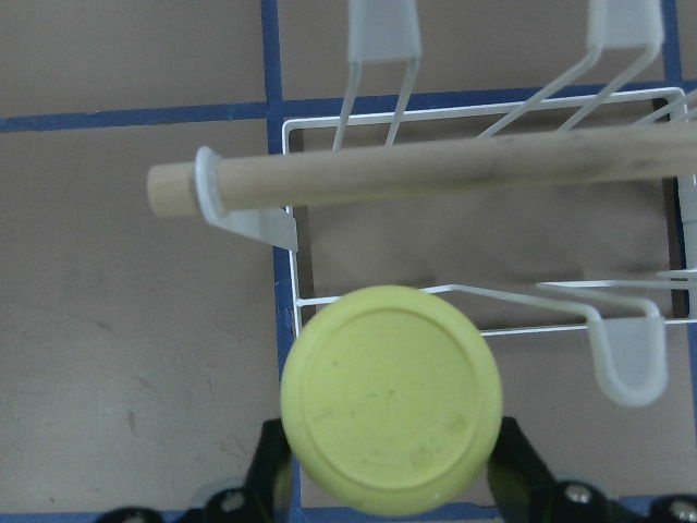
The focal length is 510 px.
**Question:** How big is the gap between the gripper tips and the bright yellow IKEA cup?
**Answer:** about 33mm

